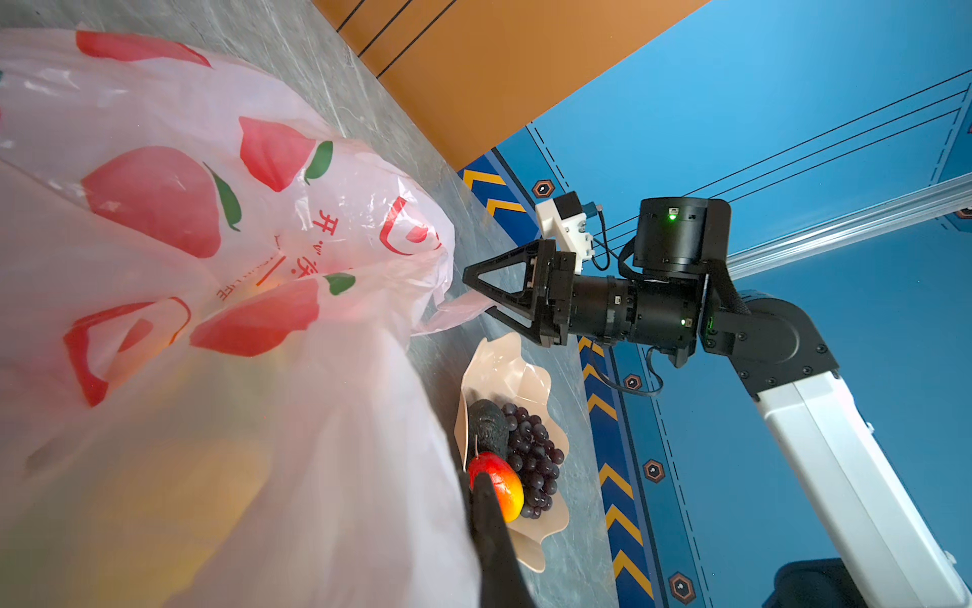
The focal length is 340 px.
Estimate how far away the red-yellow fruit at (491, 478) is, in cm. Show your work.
Actual size: about 7.3 cm
Endpoints: (472, 460), (522, 507)
Size in pixels = sqrt((522 - 472)^2 + (507 - 460)^2) = 69 px
Distance = focal length * actual size / size in pixels = 340 * 7.3 / 69 = 36.0 cm
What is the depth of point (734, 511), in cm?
67.3
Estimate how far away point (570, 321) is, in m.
0.319
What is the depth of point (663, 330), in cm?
29.8
